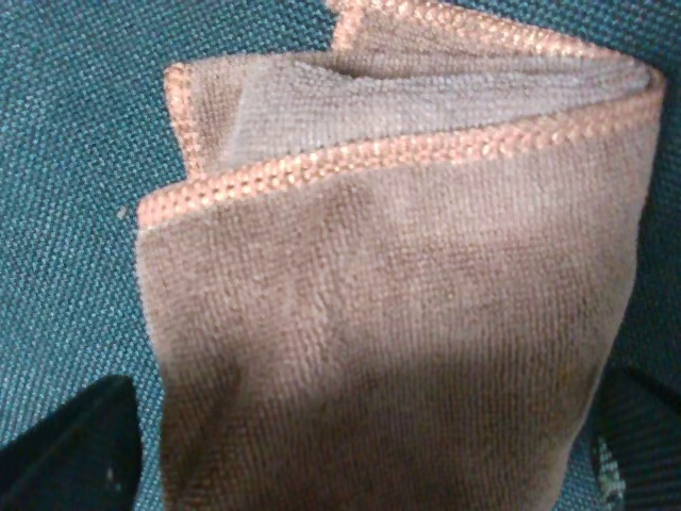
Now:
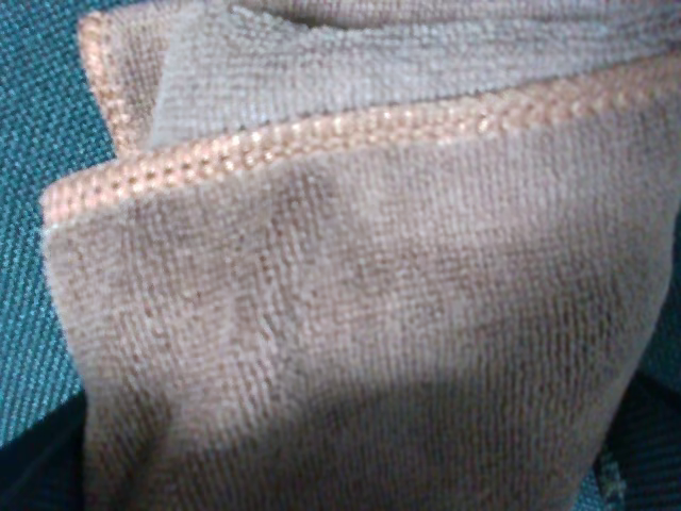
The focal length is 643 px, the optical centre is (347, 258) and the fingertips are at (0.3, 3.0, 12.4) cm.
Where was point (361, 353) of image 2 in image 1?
[389, 326]
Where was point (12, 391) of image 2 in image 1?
[78, 381]
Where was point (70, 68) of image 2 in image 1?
[152, 107]
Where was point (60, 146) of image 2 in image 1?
[138, 170]
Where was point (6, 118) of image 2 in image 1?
[96, 147]
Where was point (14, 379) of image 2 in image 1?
[81, 370]
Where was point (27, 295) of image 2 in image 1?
[100, 296]
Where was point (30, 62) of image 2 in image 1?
[119, 101]
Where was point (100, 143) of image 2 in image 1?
[172, 168]
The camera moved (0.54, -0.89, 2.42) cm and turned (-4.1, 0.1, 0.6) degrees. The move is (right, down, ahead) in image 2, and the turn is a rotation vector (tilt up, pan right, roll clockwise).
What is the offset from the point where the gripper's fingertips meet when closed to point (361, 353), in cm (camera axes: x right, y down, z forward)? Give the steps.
Same point in image 1: (389, 326)
Lens distortion: small
Without the rotation = (389, 326) rotated by (4.1, -0.1, -0.6) degrees = (388, 279)
Parallax in y = 279 - 353 = -74 px
Pixels from centre = 279 - 258 = 21 px
Depth = (focal length · move down - pixels from centre · move ahead) / parallax = (643 · (-0.89) - 21 · 2.42) / (-74) = (-572.27 - 50.82) / (-74) = -623.09 / (-74) = 8.4 cm
Right of the camera = (x - centre x) · depth / focal length = (361 - 347) · 8.4 / 643 = 0.2 cm
Down from the camera = (y - centre y) · depth / focal length = (353 - 258) · 8.4 / 643 = 1.2 cm
From the fingertips = (right, down, depth) - fingertips = (0.2, 1.2, 8.4) - (0.3, 3.0, 12.4) = (-0.1, -1.8, -4.0) cm
Would the fingertips close on that exact spot? no
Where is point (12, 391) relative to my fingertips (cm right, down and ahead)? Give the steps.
Same point in image 1: (78, 381)
Lens distortion: small
Without the rotation = (78, 381) rotated by (4.1, -0.1, -0.6) degrees = (81, 337)
Parallax in x = 81 - 12 = 69 px
Pixels from centre = 81 - 347 = -266 px
Depth = (focal length · move right - pixels from centre · move ahead) / parallax = (643 · 0.54 - (-266) · 2.42) / 69 = (347.22 - (-643.72)) / 69 = 990.94 / 69 = 14.4 cm
Right of the camera = (x - centre x) · depth / focal length = (12 - 347) · 14.4 / 643 = -7.5 cm
Down from the camera = (y - centre y) · depth / focal length = (391 - 258) · 14.4 / 643 = 3.0 cm
From the fingertips = (right, down, depth) - fingertips = (-7.5, 3.0, 14.4) - (0.3, 3.0, 12.4) = (-7.8, 0.0, 2.0) cm
Would the fingertips close on that exact spot? no
